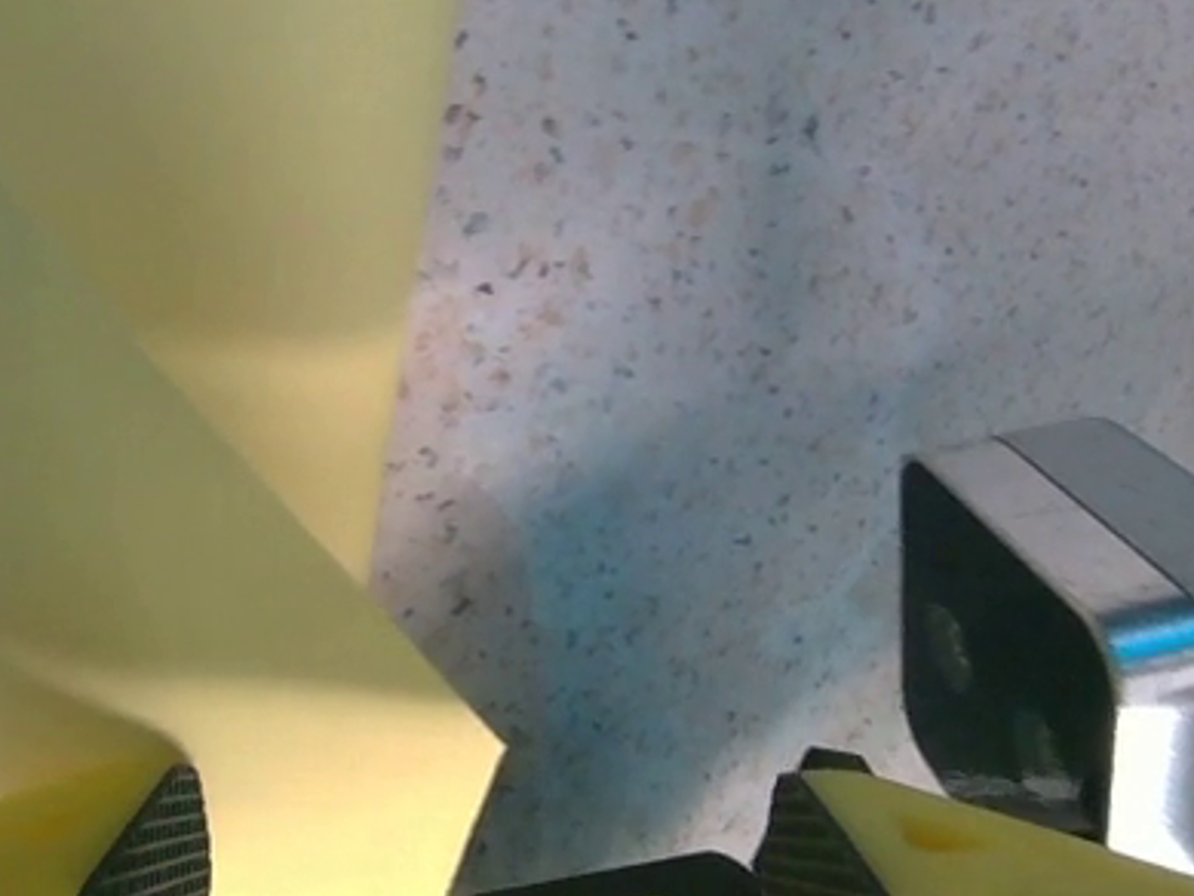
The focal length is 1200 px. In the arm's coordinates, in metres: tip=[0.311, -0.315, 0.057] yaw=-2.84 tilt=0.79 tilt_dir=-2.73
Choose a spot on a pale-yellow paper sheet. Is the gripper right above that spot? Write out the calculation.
Pale-yellow paper sheet: at (16, 139)
Going straight down, the gripper lands at: (354, 727)
Offset right in the picture ≈ -0.012 m
Offset up in the picture ≈ 0.050 m
Picture right, in the arm's axes = (cos(yaw), sin(yaw)) = (cos(-2.84), sin(-2.84)) = (-0.955, -0.297)
Picture up, in the arm's axes = (-sin(yaw), cos(yaw)) = (0.297, -0.955)
Move = offset right * picture right + offset up * picture up = -0.012 * (-0.955, -0.297) + 0.050 * (0.297, -0.955) = (0.026, -0.044) m
Goal = tip + move = (0.311, -0.315) + (0.026, -0.044) = (0.337, -0.359) m
Distance to move = sqrt(0.026^2 + (-0.044)^2) = 0.051 m
Lined up (within 0.02 m)? 0.051 >= 0.02, so no
